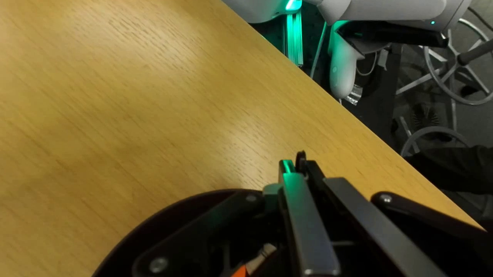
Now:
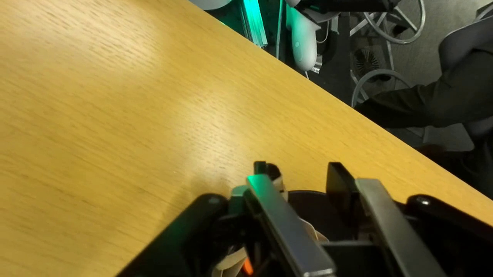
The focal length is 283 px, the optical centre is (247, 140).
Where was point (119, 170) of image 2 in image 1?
[105, 139]
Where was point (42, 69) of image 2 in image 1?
[63, 32]
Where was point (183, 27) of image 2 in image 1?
[207, 20]
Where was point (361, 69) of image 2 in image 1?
[418, 124]
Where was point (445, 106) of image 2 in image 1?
out of view
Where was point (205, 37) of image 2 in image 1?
[226, 33]
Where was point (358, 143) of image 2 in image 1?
[376, 175]
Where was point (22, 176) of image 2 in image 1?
[13, 122]
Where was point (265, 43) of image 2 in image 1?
[300, 63]
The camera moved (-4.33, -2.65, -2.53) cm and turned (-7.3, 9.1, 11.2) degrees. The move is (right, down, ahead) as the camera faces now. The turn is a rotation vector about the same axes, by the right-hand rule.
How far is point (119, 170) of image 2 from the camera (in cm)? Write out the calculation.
Match in image 1: (105, 139)
Lens distortion: small
Corrected for the turn = (105, 139) rotated by (7.3, -9.1, -11.2) degrees = (42, 136)
Parallax in x = 42 - 119 = -77 px
Pixels from centre = 42 - 247 = -205 px
Depth = (focal length × move right - pixels from centre × move ahead) / parallax = (283 × (-4.33) - (-205) × (-2.53)) / (-77) = (-1225.39 - 518.65) / (-77) = -1744.04 / (-77) = 22.6 cm
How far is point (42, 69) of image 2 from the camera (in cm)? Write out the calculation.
Match in image 1: (63, 32)
Lens distortion: small
Corrected for the turn = (63, 32) rotated by (7.3, -9.1, -11.2) degrees = (-49, 21)
Parallax in x = -49 - 42 = -91 px
Pixels from centre = -49 - 247 = -296 px
Depth = (focal length × move right - pixels from centre × move ahead) / parallax = (283 × (-4.33) - (-296) × (-2.53)) / (-91) = (-1225.39 - 748.88) / (-91) = -1974.27 / (-91) = 21.7 cm
